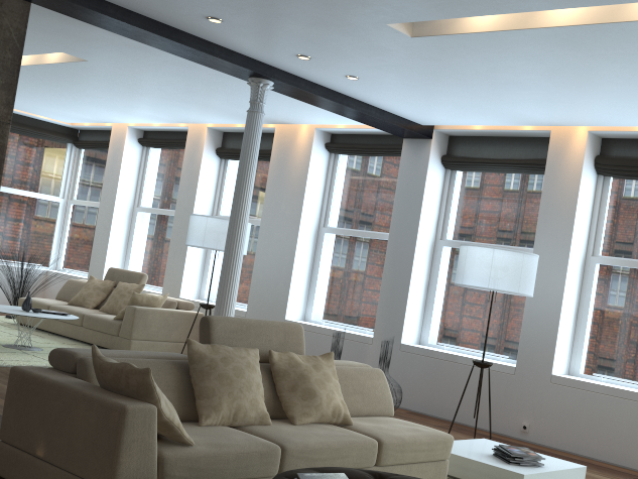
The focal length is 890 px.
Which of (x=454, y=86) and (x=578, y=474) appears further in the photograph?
(x=454, y=86)

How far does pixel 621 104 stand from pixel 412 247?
3.11 metres

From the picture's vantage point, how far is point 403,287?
31.4 feet

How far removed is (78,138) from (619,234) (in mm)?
9593

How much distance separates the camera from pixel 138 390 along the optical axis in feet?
13.3

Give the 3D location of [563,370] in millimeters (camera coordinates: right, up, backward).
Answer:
(2344, -1255, -8385)

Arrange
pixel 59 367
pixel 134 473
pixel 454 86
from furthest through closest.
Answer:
pixel 454 86
pixel 59 367
pixel 134 473

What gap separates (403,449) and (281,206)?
19.8 ft

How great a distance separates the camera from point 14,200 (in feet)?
47.2

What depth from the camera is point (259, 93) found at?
7.99 metres

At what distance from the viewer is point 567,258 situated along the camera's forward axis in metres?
8.27

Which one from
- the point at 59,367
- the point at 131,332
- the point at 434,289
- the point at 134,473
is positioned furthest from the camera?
the point at 131,332

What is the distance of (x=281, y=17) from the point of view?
20.7ft

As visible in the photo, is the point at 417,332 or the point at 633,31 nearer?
the point at 633,31

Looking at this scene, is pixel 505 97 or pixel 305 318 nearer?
pixel 505 97

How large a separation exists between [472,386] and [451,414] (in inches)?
15.1

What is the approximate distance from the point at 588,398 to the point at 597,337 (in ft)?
2.19

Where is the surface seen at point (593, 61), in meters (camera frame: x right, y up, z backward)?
(1.87, 1.22, -6.00)

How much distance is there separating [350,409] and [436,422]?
10.7 ft

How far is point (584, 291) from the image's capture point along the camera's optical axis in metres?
8.46

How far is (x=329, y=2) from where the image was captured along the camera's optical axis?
576 cm

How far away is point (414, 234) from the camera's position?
9562 mm

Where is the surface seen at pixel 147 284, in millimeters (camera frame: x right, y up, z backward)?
(-2465, -659, -13161)
